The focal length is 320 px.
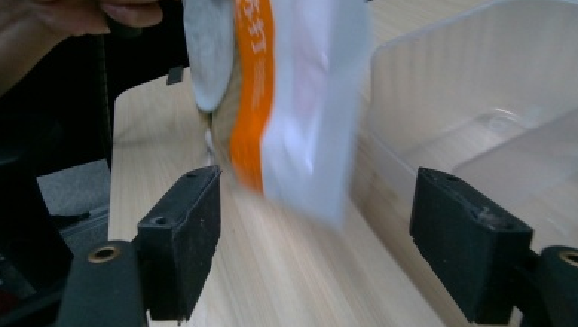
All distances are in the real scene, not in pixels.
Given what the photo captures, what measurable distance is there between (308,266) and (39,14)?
26.2 cm

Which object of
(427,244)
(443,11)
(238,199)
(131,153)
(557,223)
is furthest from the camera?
(443,11)

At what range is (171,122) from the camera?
0.36 m

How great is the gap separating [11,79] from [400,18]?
44.8 cm

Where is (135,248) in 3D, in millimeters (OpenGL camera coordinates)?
(-33, -18, -68)

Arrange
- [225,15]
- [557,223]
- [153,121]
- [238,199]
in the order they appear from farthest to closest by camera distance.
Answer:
[153,121], [238,199], [557,223], [225,15]

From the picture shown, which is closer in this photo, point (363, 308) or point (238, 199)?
point (363, 308)

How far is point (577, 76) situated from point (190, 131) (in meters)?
0.32

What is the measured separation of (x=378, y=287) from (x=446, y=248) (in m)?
0.12

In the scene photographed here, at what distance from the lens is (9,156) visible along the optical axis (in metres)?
0.30

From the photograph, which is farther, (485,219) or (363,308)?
(363,308)

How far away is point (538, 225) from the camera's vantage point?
197mm

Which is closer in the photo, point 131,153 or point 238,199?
point 238,199

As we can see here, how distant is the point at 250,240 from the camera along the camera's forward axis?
23.2 cm

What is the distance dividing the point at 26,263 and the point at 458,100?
1.736ft

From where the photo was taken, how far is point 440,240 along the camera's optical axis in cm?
8.6

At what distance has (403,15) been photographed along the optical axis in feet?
1.47

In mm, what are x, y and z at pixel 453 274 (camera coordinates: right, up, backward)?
(41, -28, -81)

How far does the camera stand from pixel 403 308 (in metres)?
0.18

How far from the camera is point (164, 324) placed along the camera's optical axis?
0.20m

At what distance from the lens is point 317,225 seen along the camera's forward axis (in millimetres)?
230

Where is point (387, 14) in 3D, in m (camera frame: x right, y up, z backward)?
(0.140, 0.214, -0.463)

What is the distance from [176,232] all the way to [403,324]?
15.4 cm
